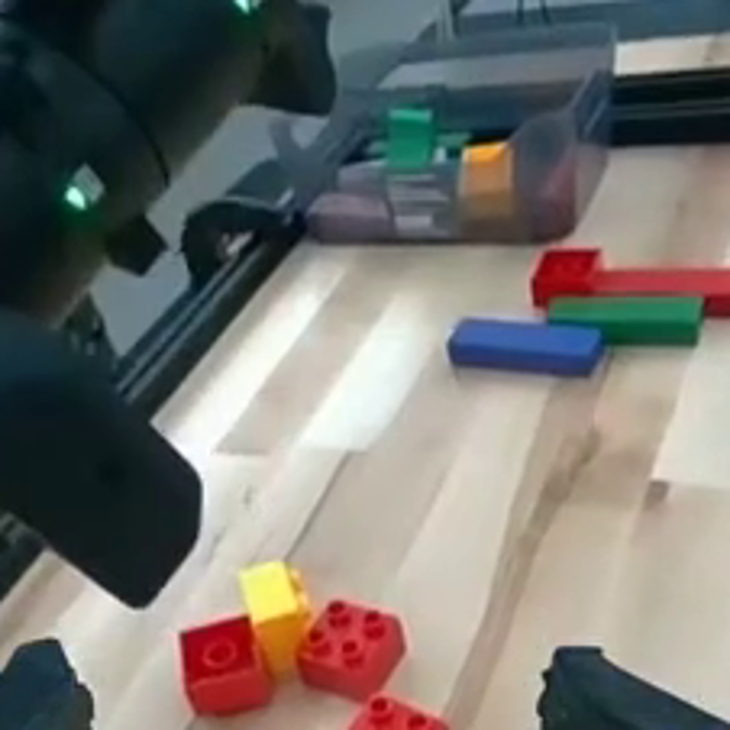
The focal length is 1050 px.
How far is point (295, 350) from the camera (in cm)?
61.3
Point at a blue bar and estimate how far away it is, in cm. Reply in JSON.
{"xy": [524, 347], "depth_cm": 53.1}
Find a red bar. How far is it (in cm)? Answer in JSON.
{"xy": [725, 285], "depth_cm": 52.1}
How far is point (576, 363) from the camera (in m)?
0.518
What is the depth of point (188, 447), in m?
0.569
